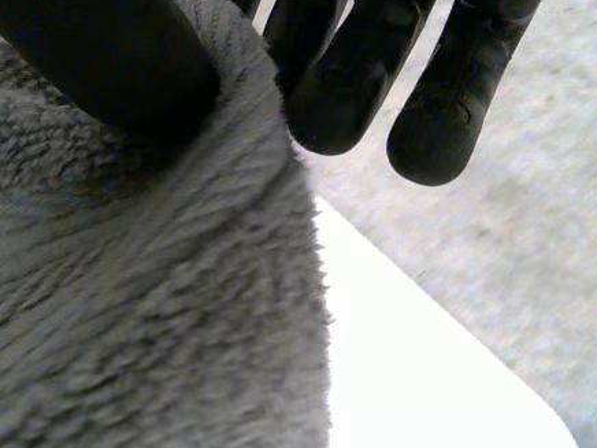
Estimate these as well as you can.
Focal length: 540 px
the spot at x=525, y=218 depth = 62.0 centimetres
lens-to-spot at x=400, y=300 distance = 64.4 centimetres
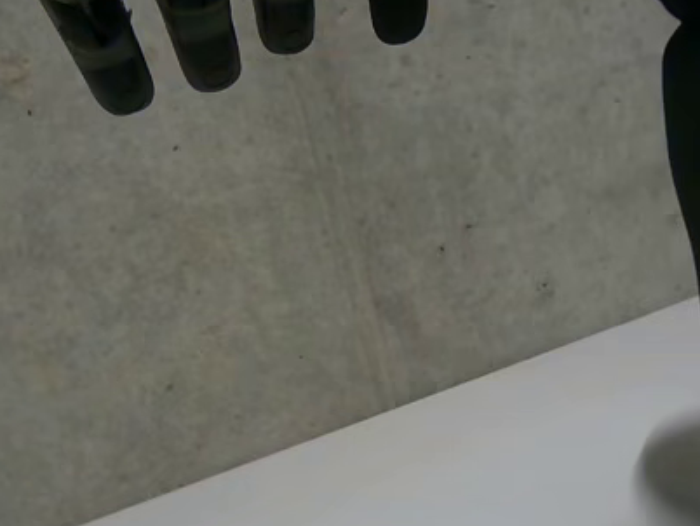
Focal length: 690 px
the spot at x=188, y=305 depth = 68.1 centimetres
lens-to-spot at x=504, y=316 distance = 76.5 centimetres
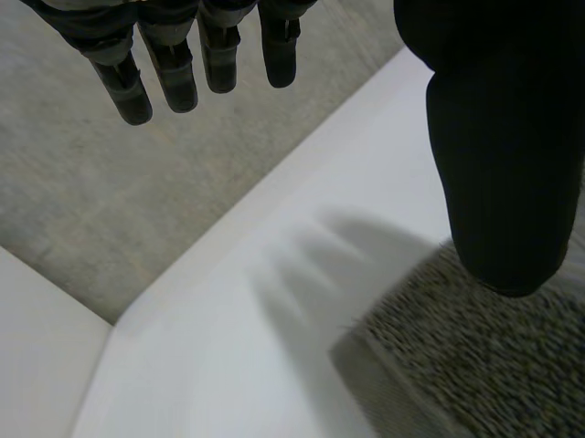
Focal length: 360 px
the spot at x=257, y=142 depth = 54.0 centimetres
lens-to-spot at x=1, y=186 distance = 46.8 centimetres
